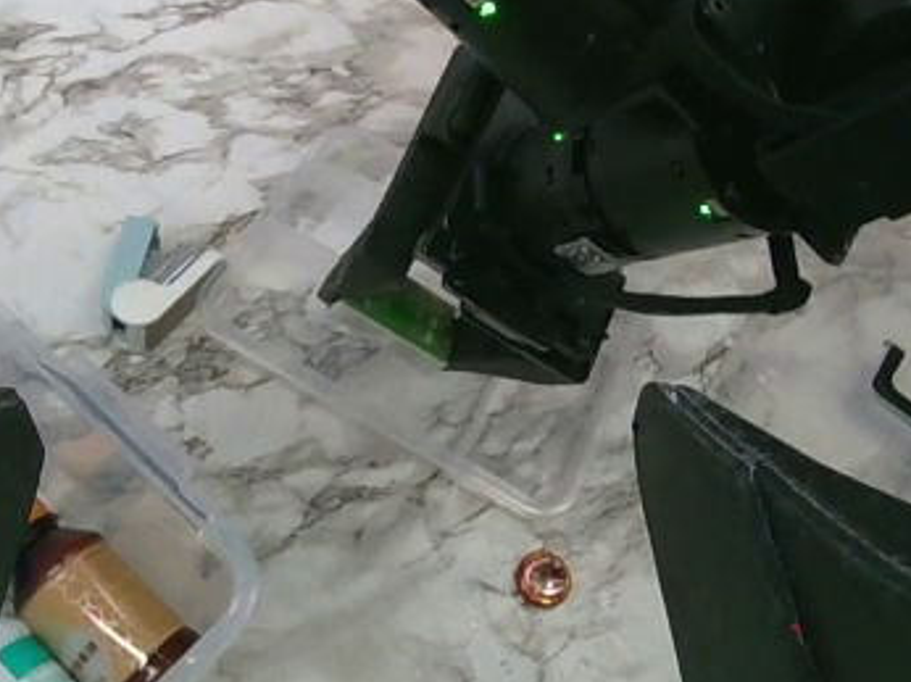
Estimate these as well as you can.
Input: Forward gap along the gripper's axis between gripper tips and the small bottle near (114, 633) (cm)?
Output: Still 6.6 cm.
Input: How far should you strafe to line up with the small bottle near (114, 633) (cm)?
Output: Roughly 9.4 cm to the left.
